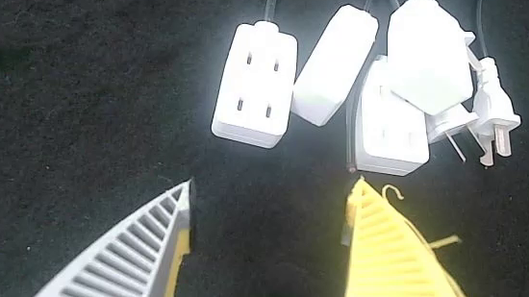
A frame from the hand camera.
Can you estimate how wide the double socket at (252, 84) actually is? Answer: Best guess: 3 centimetres.
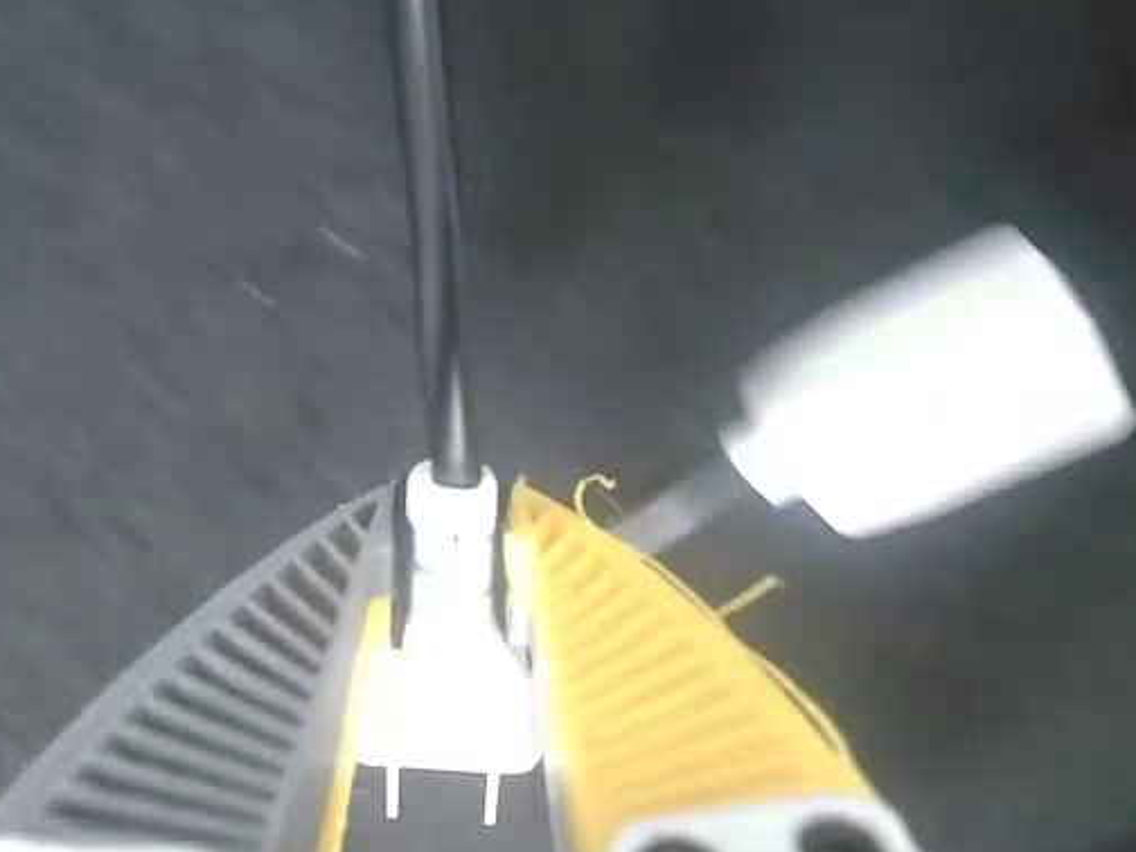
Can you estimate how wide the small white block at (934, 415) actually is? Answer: Best guess: 6 centimetres.
